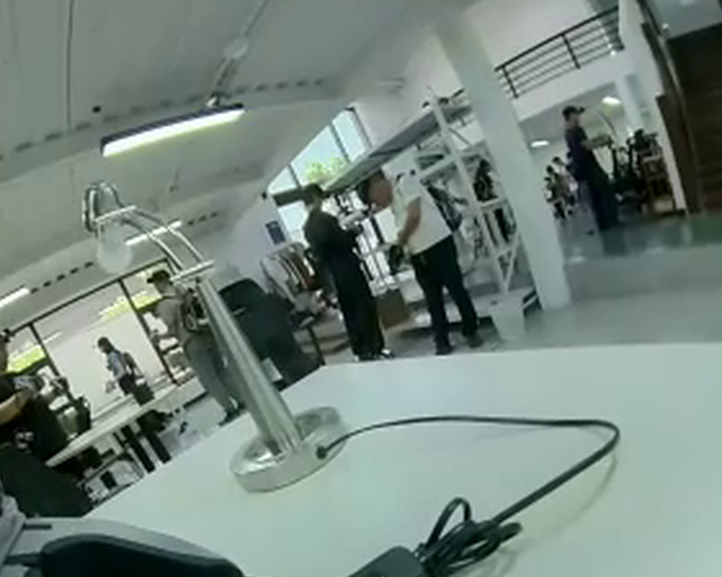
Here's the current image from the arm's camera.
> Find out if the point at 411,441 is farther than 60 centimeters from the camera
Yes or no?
No
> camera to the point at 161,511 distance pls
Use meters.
It's about 0.426 meters away.
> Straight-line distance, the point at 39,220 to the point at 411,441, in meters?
Just about 4.655 meters.
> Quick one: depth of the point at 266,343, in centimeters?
I'd estimate 235.3 centimeters.
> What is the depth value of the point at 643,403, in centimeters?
That's 26.7 centimeters.
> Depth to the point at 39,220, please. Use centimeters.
346.8 centimeters from the camera.
